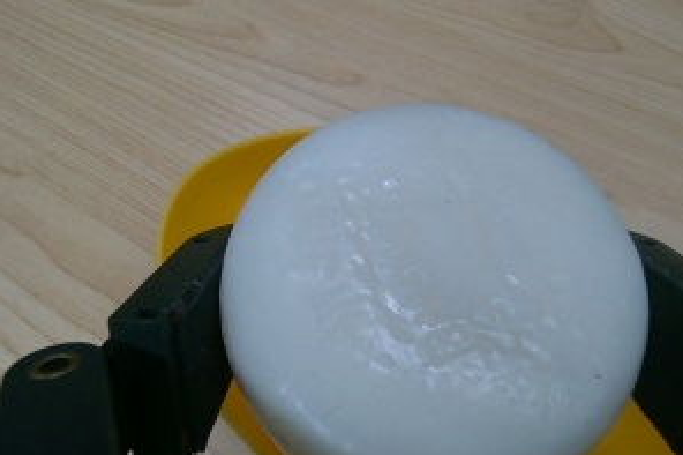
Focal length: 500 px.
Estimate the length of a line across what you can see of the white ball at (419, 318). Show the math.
Real span ≈ 5.4 cm
Edges: (286, 452), (573, 165)
Apparent span = √((573 − 286)² + (452 − 165)²) = 406 px
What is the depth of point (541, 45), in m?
0.194
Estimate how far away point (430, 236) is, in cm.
6.3
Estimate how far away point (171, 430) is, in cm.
6.8
